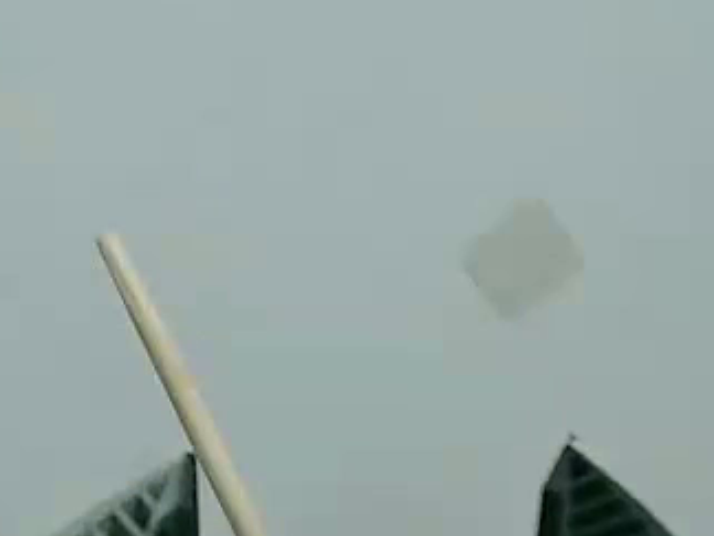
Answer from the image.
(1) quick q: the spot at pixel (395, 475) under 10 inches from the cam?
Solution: no
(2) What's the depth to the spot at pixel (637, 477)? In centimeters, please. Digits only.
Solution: 48.0
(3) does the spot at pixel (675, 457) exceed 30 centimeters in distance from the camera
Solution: yes
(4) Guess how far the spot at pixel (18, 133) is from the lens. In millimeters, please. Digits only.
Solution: 426
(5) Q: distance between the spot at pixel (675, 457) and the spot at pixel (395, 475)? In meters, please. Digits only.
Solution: 0.131
